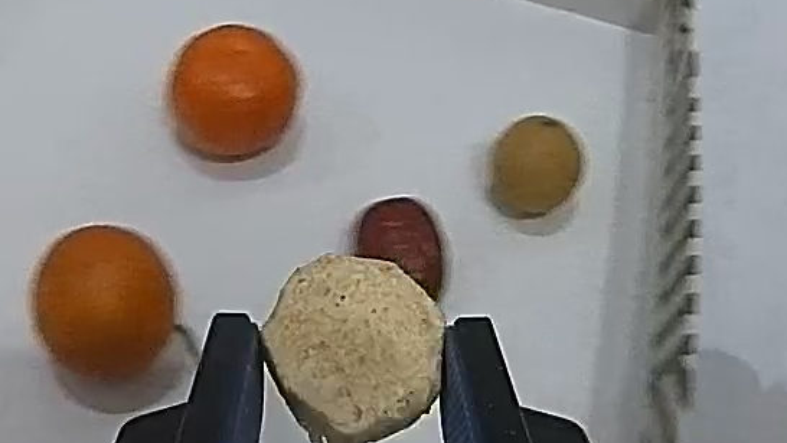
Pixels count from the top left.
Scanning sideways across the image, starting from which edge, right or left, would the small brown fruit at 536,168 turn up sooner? Right.
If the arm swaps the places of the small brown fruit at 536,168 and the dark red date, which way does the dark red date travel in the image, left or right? Right.
